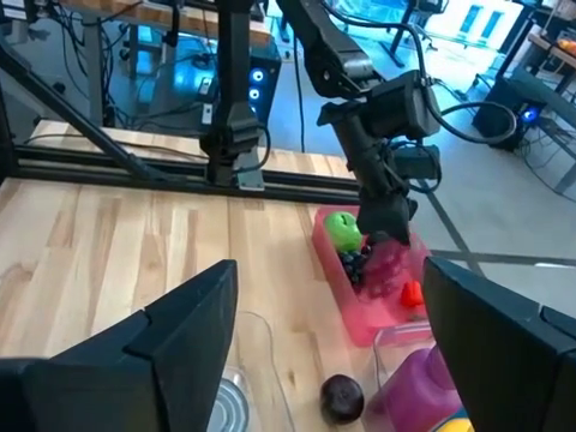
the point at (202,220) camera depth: 28 in.
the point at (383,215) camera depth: 20 in.
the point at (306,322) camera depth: 24 in.
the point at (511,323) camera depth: 3 in.
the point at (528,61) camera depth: 150 in.
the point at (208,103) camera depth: 104 in.
